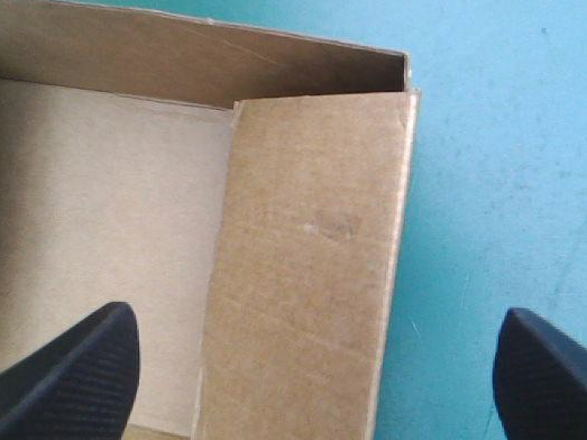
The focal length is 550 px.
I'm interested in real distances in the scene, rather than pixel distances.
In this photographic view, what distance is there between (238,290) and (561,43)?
0.19 meters

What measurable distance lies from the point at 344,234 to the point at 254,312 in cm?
5.6

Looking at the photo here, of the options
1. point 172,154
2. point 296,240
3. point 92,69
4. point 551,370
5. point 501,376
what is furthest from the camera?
point 172,154

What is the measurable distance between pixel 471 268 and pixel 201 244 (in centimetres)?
14.3

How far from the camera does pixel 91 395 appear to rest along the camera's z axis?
10.1 cm

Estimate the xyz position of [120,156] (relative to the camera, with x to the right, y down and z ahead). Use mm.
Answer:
(-96, -35, 312)

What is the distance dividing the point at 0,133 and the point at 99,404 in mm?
272

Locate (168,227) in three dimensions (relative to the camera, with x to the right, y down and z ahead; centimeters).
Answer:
(-6.8, 0.4, 30.9)

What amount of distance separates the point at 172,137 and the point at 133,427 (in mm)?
160

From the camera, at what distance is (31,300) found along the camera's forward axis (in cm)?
32.5

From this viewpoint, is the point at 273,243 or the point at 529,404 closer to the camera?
the point at 529,404

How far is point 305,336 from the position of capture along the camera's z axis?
20.2 cm

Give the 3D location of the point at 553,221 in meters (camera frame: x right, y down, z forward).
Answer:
(0.127, 0.001, 0.269)

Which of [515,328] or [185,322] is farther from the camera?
[185,322]

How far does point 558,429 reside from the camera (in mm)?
95

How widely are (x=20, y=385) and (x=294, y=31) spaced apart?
240mm

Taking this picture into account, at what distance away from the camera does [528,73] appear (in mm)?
267

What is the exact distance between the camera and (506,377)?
0.12m

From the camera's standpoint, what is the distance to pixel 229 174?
0.24m

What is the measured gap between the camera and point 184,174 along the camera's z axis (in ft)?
1.00

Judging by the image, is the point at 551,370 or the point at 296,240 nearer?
the point at 551,370

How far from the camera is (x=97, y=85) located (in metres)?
0.30

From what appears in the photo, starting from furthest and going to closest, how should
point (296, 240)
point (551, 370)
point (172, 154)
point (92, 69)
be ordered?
point (172, 154) > point (92, 69) > point (296, 240) > point (551, 370)
